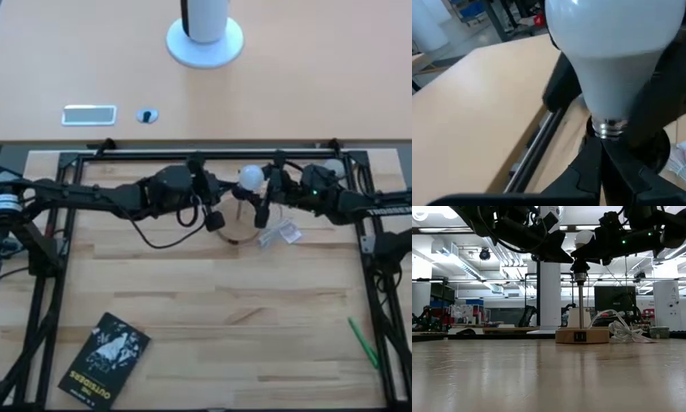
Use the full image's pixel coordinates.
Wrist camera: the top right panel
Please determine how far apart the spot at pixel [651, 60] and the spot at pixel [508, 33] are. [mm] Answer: ~3153 millimeters.
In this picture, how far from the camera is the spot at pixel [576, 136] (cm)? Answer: ~44.6 centimeters.
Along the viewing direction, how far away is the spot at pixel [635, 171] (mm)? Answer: ~66 millimeters.
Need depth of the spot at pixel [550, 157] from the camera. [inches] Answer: ~16.9 inches.
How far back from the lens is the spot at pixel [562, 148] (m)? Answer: ~0.432 meters.
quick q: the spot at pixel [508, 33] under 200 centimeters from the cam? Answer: No.
